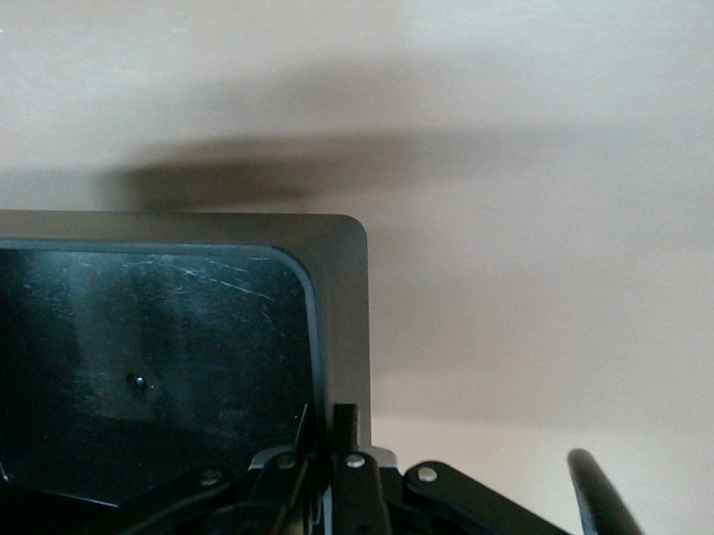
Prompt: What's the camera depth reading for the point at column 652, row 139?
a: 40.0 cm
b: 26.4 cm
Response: b

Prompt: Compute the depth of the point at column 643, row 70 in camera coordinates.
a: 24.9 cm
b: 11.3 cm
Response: a

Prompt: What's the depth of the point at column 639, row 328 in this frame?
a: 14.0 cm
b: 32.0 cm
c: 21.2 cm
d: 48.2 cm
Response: b

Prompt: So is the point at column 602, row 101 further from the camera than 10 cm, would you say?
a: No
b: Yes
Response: b

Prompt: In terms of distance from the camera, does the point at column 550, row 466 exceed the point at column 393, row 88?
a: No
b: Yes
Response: b

